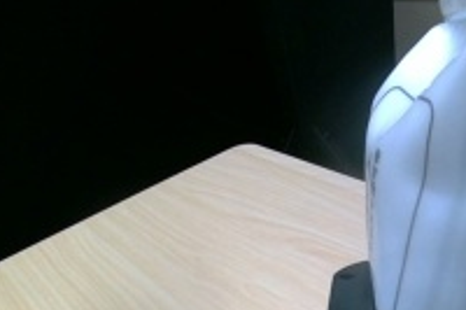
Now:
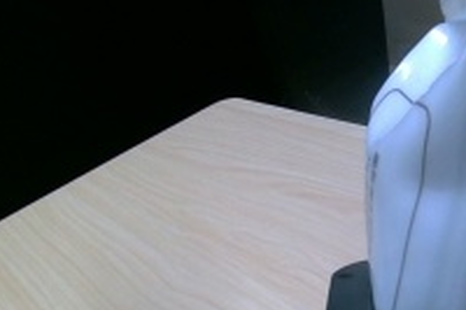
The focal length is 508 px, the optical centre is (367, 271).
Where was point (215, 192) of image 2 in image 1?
[231, 241]
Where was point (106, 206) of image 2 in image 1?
[124, 246]
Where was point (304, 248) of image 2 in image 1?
[315, 307]
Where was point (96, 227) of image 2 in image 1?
[114, 267]
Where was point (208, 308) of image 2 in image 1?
out of view
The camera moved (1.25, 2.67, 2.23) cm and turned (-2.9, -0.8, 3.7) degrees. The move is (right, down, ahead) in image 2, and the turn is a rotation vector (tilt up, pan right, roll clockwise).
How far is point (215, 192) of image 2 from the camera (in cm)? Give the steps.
Match in image 1: (231, 241)
Lens distortion: small
Without the rotation = (231, 241) rotated by (2.9, 0.8, -3.7) degrees = (236, 224)
Parallax in y = 224 - 192 = 32 px
Pixels from centre = 224 - 271 = -47 px
Depth = (focal length × move down - pixels from centre × move ahead) / parallax = (508 × 2.67 - (-47) × 2.23) / 32 = (1356.36 - (-104.81)) / 32 = 1461.17 / 32 = 45.7 cm
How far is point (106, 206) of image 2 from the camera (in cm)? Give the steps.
Match in image 1: (124, 246)
Lens distortion: small
Without the rotation = (124, 246) rotated by (2.9, 0.8, -3.7) degrees = (130, 236)
Parallax in y = 236 - 206 = 30 px
Pixels from centre = 236 - 271 = -35 px
Depth = (focal length × move down - pixels from centre × move ahead) / parallax = (508 × 2.67 - (-35) × 2.23) / 30 = (1356.36 - (-78.05)) / 30 = 1434.41 / 30 = 47.8 cm
